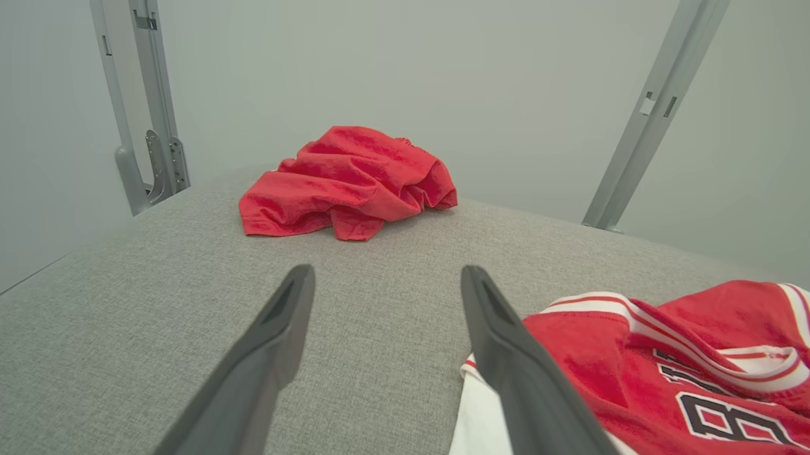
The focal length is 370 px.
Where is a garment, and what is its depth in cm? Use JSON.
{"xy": [362, 180], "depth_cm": 32.6}
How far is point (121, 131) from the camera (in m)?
0.759
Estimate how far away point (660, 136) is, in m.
0.644
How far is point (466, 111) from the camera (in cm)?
70.1
